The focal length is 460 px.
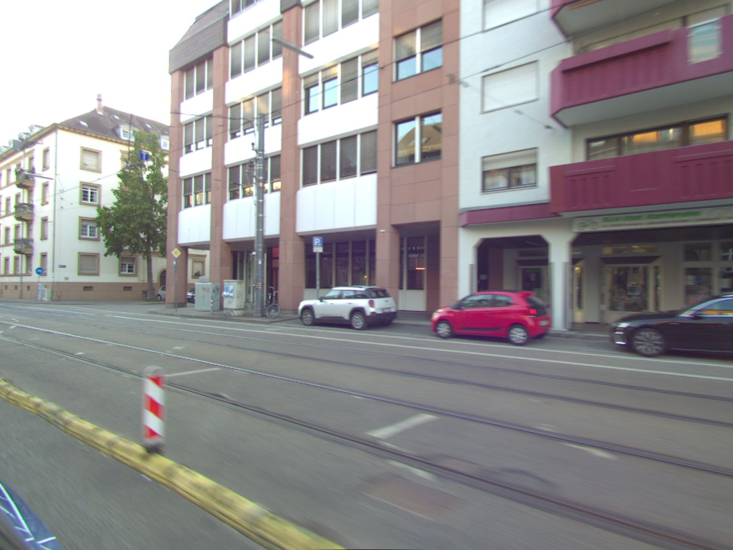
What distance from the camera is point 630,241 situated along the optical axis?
53.4 feet

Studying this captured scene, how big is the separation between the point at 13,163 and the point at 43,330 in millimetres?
45197

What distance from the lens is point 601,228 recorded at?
1318 centimetres

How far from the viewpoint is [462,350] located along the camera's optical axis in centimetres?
1128

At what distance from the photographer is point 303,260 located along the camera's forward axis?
72.3 feet

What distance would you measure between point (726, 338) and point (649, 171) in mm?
4279

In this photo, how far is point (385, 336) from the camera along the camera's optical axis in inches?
598

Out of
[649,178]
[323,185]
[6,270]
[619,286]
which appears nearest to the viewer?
[649,178]

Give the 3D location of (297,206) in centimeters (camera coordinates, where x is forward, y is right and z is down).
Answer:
(2175, -328, -315)

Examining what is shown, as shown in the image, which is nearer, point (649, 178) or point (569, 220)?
point (649, 178)

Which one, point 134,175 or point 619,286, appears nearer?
point 619,286

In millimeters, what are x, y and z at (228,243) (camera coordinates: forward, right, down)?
(25306, -7581, -1694)

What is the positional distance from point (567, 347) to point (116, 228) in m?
36.8

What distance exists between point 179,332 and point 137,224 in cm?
2699

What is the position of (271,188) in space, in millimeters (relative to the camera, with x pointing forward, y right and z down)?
(23548, -4844, -4329)

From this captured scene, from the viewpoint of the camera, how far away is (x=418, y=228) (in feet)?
60.6

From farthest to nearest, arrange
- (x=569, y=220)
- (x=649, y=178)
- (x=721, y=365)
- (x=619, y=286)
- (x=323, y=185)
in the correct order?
(x=323, y=185) > (x=619, y=286) > (x=569, y=220) > (x=649, y=178) > (x=721, y=365)

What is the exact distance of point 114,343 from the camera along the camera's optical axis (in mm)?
11800

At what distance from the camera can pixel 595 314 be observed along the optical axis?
1696 cm

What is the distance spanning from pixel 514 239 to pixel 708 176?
18.7 feet

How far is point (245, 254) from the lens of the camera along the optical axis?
32.3 meters

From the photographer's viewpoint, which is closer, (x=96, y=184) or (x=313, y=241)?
(x=313, y=241)

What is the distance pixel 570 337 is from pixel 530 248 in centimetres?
571
